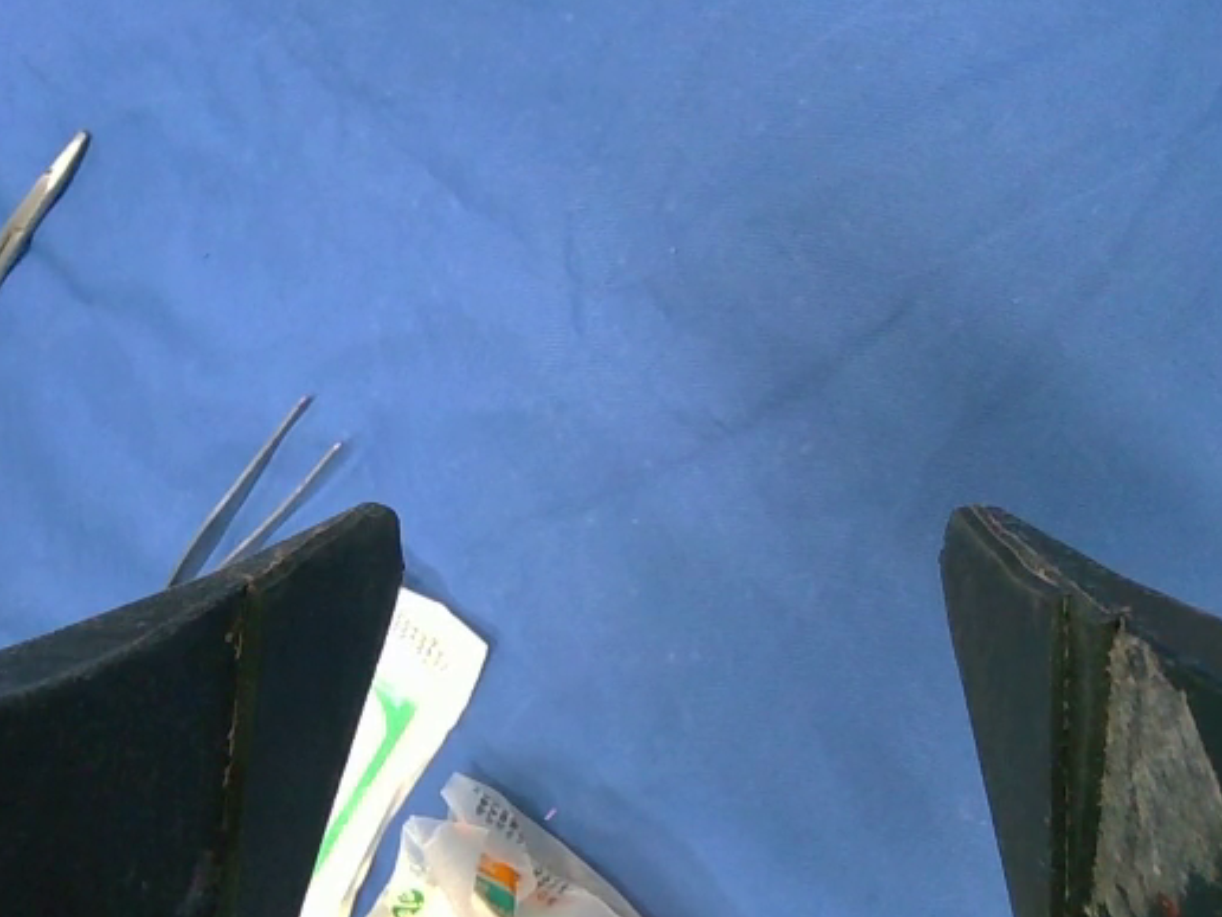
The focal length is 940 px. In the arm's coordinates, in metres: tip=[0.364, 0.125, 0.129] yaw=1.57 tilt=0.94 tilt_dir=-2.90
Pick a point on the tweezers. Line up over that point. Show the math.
Tweezers: pixel (226, 512)
Where the gripper would land: (799, 487)
Error right in the image ≈ -0.191 m
Error up in the image ≈ -0.012 m
Image right, in the arm's axes = (cos(yaw), sin(yaw)) = (cos(1.57), sin(1.57)) = (0.001, 1.000)
Image up, in the arm's axes = (-sin(yaw), cos(yaw)) = (-1.000, 0.001)
Move = error right × image right + error up × image up = -0.191 × (0.001, 1.000) + (-0.012) × (-1.000, 0.001) = (0.012, -0.191) m
New position = tip + move = (0.364, 0.125) + (0.012, -0.191) = (0.376, -0.066) m
Length of the move = √(0.012² + (-0.191)²) = 0.191 m
Already lined up (within 0.02 m)? 0.191 ≥ 0.02, so no
